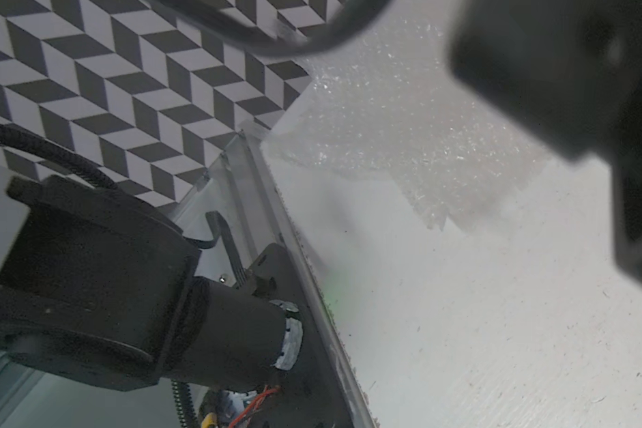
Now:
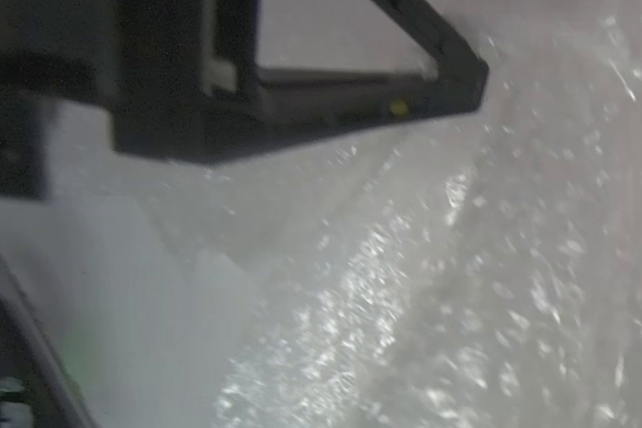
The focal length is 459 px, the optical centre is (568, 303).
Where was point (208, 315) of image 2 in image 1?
[433, 266]
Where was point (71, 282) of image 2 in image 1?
[334, 237]
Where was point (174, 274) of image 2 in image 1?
[410, 234]
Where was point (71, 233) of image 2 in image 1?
[338, 202]
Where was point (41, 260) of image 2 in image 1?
[315, 220]
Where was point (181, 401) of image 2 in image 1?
[406, 331]
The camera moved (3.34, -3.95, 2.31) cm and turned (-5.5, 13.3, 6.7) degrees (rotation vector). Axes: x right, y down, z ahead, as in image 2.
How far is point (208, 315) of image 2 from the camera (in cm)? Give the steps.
In image 1: (433, 266)
Lens distortion: small
Corrected for the turn = (433, 266) rotated by (5.5, -13.3, -6.7) degrees = (297, 239)
Disparity in x = 297 - 208 = 89 px
Pixels from centre = 297 - 568 = -271 px
Depth = (focal length * move right - pixels from centre * move ahead) / disparity = (459 * 3.34 - (-271) * 2.31) / 89 = (1533.06 - (-626.01)) / 89 = 2159.07 / 89 = 24.3 cm
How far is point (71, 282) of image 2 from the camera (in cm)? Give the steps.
In image 1: (334, 237)
Lens distortion: small
Corrected for the turn = (334, 237) rotated by (5.5, -13.3, -6.7) degrees = (162, 216)
Disparity in x = 162 - 71 = 91 px
Pixels from centre = 162 - 568 = -406 px
Depth = (focal length * move right - pixels from centre * move ahead) / disparity = (459 * 3.34 - (-406) * 2.31) / 91 = (1533.06 - (-937.86)) / 91 = 2470.92 / 91 = 27.2 cm
